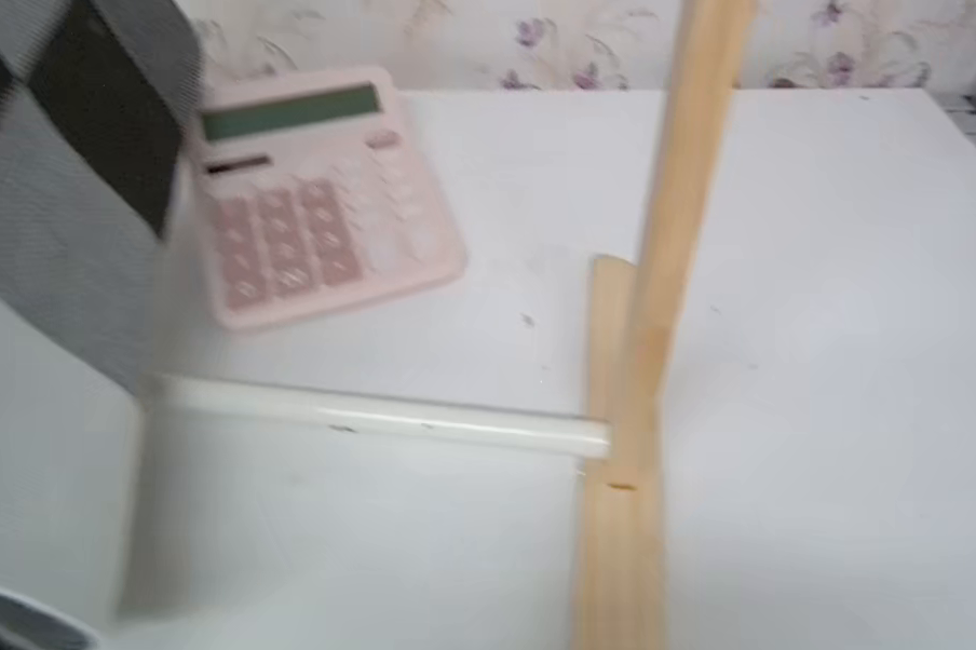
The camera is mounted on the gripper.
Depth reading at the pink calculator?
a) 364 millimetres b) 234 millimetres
a
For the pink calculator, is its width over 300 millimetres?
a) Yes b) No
b
